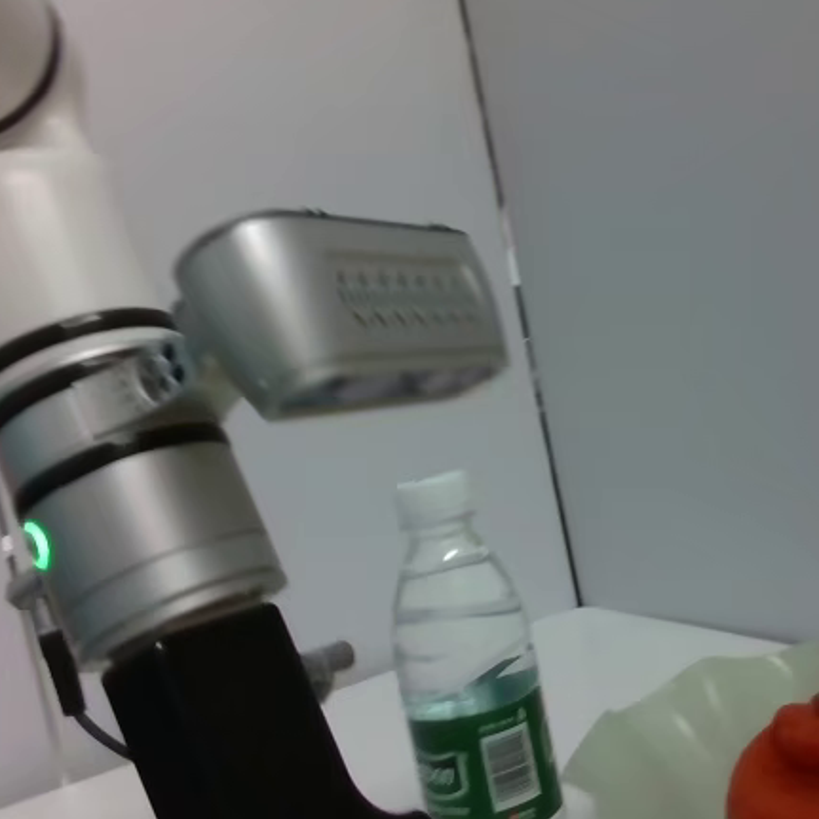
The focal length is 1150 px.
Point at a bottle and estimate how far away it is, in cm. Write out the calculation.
Location: (462, 641)
Opposite edges: (404, 697), (536, 671)
Size in the image = √((536 - 404)² + (697 - 671)²) = 135 px
Physical size ≈ 5.7 cm
Depth = focal length × physical size / size in the image = 1150 × 5.7 / 135 = 48.6 cm
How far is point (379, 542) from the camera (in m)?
0.899
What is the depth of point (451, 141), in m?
0.926
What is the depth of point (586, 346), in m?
0.884
